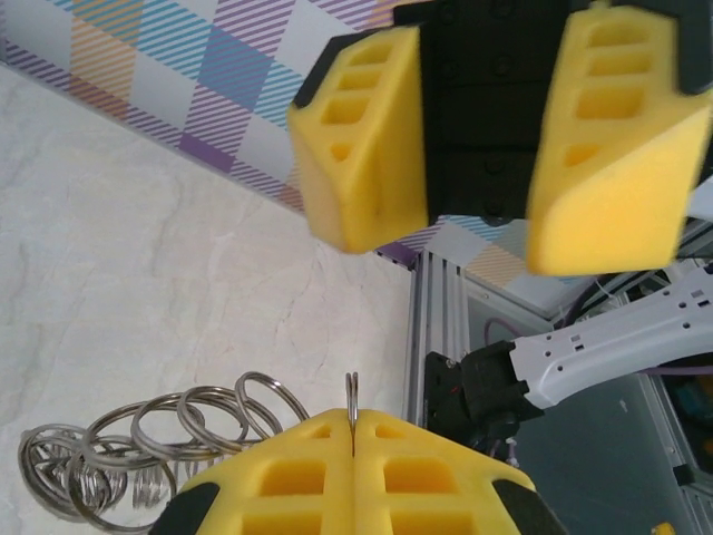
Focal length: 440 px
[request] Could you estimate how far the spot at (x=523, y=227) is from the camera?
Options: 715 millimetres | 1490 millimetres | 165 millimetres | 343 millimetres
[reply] 715 millimetres
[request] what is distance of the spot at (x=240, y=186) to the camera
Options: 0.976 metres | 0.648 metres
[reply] 0.648 metres
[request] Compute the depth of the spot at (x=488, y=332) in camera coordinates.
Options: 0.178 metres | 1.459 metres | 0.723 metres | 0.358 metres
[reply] 0.723 metres
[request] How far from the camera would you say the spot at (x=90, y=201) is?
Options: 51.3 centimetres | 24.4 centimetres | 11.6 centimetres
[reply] 51.3 centimetres
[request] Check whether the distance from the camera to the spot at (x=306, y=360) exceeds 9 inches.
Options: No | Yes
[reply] Yes
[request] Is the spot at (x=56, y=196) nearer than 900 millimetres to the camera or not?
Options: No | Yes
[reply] Yes
